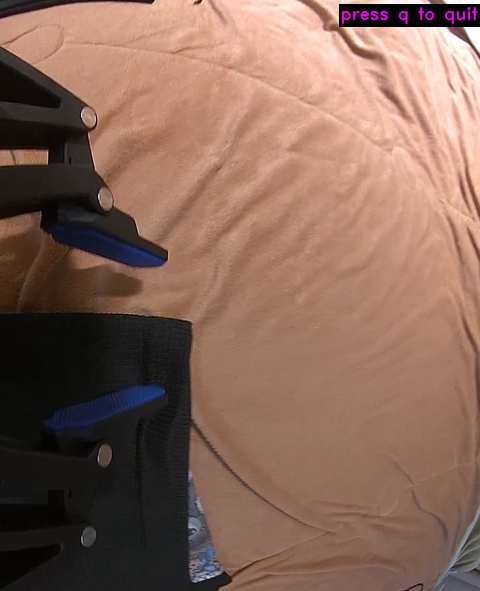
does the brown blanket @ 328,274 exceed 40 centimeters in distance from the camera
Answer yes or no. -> No
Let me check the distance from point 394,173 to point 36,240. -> 29.6 centimeters
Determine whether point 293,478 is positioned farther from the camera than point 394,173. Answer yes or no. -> No
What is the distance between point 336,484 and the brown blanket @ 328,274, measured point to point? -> 17.4 centimeters
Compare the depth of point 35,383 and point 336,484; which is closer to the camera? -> Point 35,383
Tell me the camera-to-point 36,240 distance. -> 11.5 centimeters
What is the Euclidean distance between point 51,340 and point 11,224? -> 6.4 centimeters
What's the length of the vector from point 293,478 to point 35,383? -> 17.9 centimeters
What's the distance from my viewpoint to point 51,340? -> 11.3 centimeters
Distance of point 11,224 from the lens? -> 10.9 centimeters
